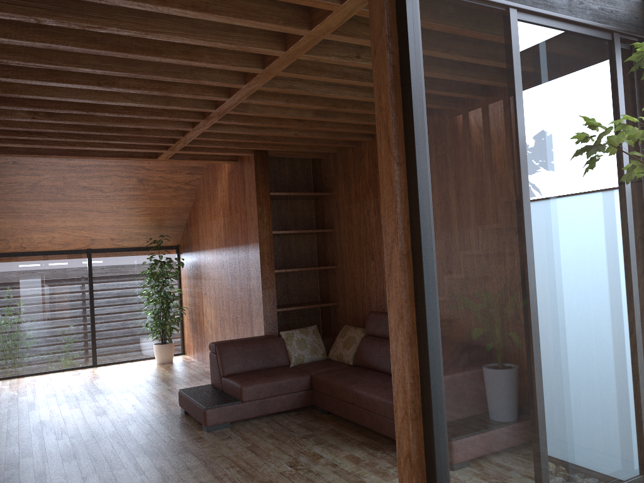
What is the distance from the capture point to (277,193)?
5.46 m

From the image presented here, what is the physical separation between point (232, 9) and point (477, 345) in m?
1.70

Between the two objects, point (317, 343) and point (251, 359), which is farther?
point (317, 343)

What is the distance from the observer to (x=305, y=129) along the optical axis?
14.7 ft

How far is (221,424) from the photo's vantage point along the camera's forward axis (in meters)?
4.22

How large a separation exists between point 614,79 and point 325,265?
4.68 metres

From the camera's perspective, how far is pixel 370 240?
17.0 feet

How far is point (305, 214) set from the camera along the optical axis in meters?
6.08

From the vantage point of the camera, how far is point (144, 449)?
3858mm

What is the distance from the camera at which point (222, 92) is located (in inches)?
138

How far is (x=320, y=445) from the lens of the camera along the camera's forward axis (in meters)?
3.73

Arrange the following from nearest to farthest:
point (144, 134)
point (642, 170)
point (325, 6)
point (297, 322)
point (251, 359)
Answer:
point (642, 170) < point (325, 6) < point (144, 134) < point (251, 359) < point (297, 322)

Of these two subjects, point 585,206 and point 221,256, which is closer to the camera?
point 585,206

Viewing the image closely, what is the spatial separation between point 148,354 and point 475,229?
678 centimetres

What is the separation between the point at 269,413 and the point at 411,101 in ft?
10.2

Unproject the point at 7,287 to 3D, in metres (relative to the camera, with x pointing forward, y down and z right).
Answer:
(6.91, 0.53, -4.01)

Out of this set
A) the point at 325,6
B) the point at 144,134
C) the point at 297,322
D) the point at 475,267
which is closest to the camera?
the point at 475,267

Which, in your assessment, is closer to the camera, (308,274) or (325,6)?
(325,6)

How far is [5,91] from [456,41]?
103 inches

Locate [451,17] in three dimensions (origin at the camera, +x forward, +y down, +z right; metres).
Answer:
(1.87, -0.76, 0.40)

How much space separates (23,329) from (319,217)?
160 inches

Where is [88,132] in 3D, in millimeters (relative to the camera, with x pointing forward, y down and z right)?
(4164, -839, -1809)

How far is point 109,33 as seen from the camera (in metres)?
2.66
